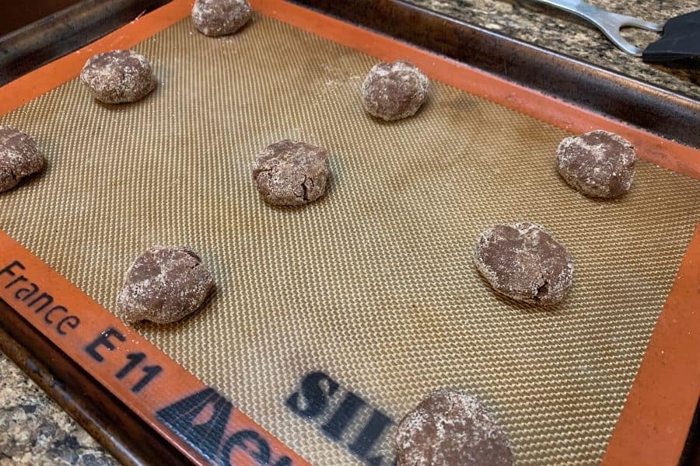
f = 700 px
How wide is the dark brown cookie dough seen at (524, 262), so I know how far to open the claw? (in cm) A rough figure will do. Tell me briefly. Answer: Best guess: 4 cm.
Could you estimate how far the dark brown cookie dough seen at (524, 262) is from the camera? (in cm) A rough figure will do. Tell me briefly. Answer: Roughly 29 cm from the viewpoint.
